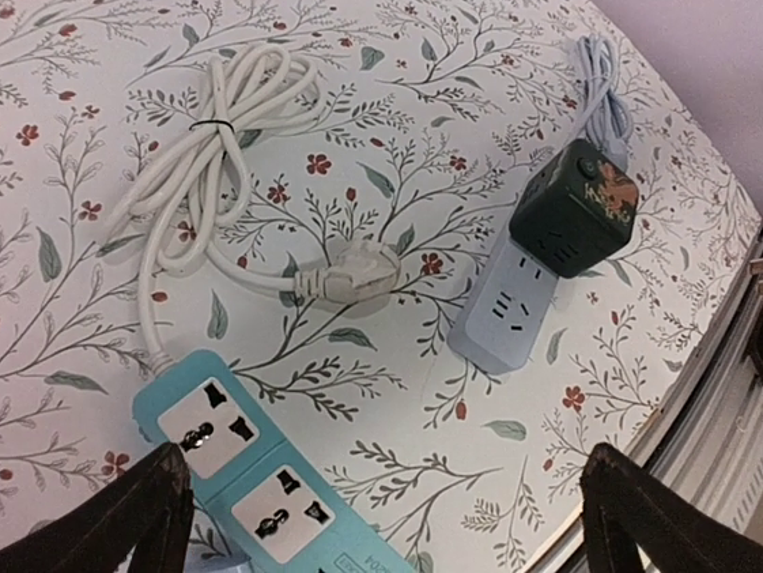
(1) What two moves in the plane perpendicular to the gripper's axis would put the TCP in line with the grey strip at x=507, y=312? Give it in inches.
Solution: Shift 2.8 in right and 2.3 in down.
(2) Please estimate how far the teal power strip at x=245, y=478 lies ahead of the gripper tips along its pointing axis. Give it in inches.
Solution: The teal power strip at x=245, y=478 is 2.1 in ahead.
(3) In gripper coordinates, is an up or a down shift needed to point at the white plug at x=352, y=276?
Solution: Move the gripper down.
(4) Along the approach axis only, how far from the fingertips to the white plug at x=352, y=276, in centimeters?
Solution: The white plug at x=352, y=276: 14.2 cm.
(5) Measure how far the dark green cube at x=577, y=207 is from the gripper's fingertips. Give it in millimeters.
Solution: Roughly 190 mm.
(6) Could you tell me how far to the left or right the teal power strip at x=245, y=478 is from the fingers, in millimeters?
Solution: Maybe 59 mm left.
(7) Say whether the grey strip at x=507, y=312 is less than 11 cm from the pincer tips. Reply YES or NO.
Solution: NO.
